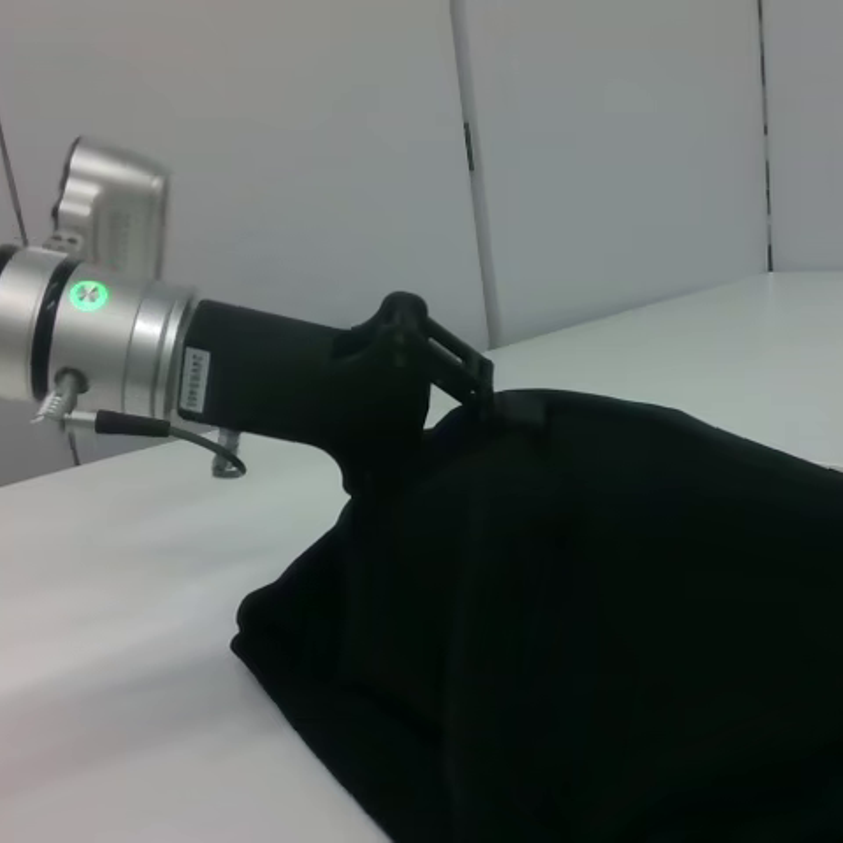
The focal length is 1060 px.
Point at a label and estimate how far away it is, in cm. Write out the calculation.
Position in the image: (195, 360)
Edges: (191, 411), (198, 350)
Apparent span = √((198 − 191)² + (411 − 350)²) = 61 px
True span ≈ 2.3 cm
Distance from the camera = focal length × true span / apparent span = 1060 × 2.3 / 61 = 40.0 cm
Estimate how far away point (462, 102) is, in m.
1.003
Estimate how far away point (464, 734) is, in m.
0.338
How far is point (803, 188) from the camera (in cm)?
119.3
